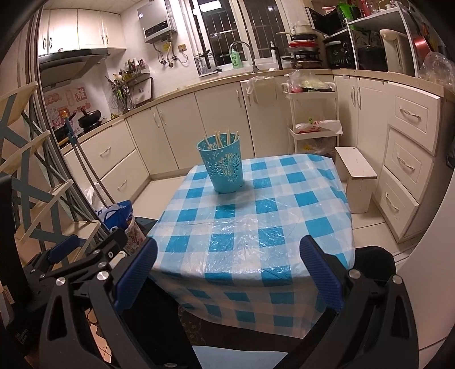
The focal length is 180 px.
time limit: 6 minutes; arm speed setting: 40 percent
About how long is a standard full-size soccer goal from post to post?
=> About 7.32 meters (24 feet)
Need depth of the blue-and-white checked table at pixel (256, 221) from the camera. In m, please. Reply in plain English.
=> 0.423 m or so.
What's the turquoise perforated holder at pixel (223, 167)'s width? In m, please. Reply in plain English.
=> 0.111 m
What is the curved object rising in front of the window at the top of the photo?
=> It is a kitchen faucet.
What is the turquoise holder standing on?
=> The checked tablecloth
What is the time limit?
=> 6 minutes
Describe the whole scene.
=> This is a kitchen with white cabinets and drawers along the walls and a window at the back. A table with a blue-and-white checked cover stands in the middle, with a turquoise holder at its far end. Black gripper parts show at the bottom and lower left of the photo.
